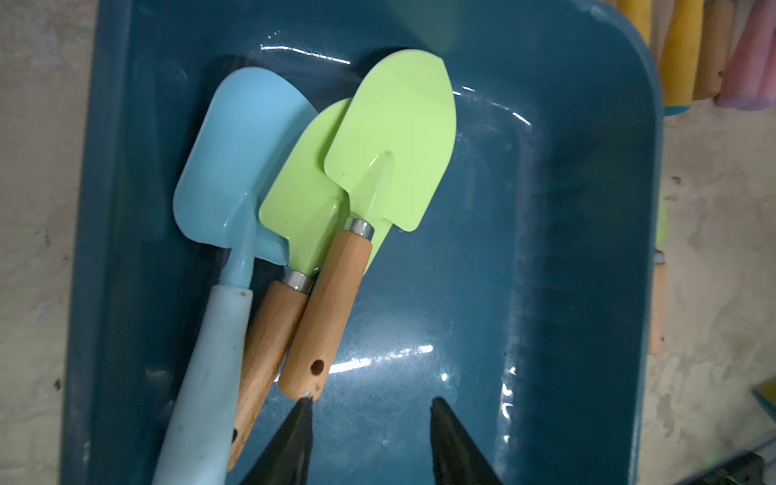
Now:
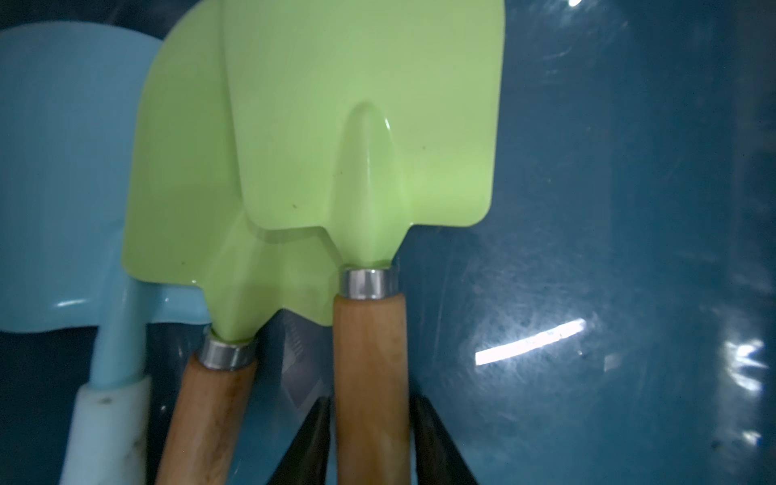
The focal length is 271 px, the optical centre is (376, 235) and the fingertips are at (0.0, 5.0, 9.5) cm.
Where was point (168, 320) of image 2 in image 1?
[260, 258]
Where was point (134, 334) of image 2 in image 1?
[253, 258]
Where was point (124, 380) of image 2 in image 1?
[246, 285]
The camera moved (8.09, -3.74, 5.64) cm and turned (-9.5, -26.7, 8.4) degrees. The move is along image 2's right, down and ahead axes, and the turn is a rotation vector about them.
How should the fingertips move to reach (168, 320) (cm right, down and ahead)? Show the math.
Same point in image 1: (260, 258)
Lens distortion: small
Without the rotation = (260, 258) rotated by (9.5, 26.7, -8.4) degrees = (394, 219)
Parallax in x = 394 - 168 = 226 px
Pixels from centre = 394 - 376 = 18 px
Depth = (focal length * move right - pixels from centre * move ahead) / parallax = (271 * 8.09 - 18 * 5.64) / 226 = (2192.39 - 101.52) / 226 = 2090.87 / 226 = 9.3 cm
Right of the camera: about -7.1 cm
Down from the camera: about 2.7 cm
From the fingertips = (right, down, depth) - fingertips = (-7.1, 2.7, 9.3) - (0.0, 5.0, 9.5) = (-7.1, -2.3, -0.2) cm
Between the fingers? no
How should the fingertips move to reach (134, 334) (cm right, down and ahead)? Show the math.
Same point in image 1: (253, 258)
Lens distortion: small
Without the rotation = (253, 258) rotated by (9.5, 26.7, -8.4) degrees = (388, 220)
Parallax in x = 388 - 134 = 254 px
Pixels from centre = 388 - 376 = 12 px
Depth = (focal length * move right - pixels from centre * move ahead) / parallax = (271 * 8.09 - 12 * 5.64) / 254 = (2192.39 - 67.68) / 254 = 2124.71 / 254 = 8.4 cm
Right of the camera: about -7.5 cm
Down from the camera: about 2.9 cm
From the fingertips = (right, down, depth) - fingertips = (-7.5, 2.9, 8.4) - (0.0, 5.0, 9.5) = (-7.5, -2.1, -1.1) cm
Between the fingers? no
